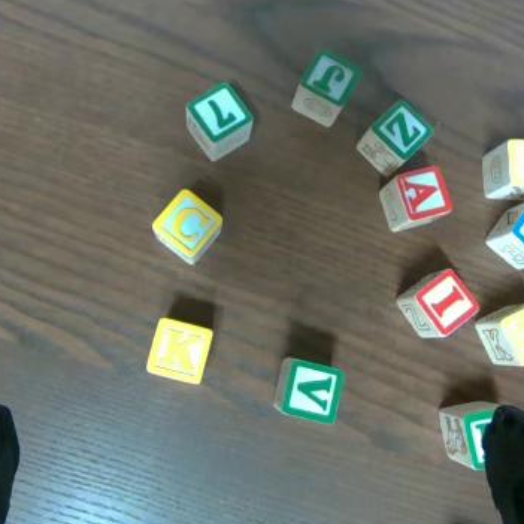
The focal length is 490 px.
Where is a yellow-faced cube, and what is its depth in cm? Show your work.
Pixel: (181, 339)
Endpoints: (172, 379), (186, 324)
Size in pixels = √((186 − 172)² + (379 − 324)²) = 57 px
Real size ≈ 3.0 cm
Depth = focal length × real size / size in pixels = 490 × 3.0 / 57 = 25.8 cm
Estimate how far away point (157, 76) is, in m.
0.32
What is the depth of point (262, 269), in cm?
30.4
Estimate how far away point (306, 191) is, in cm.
31.5
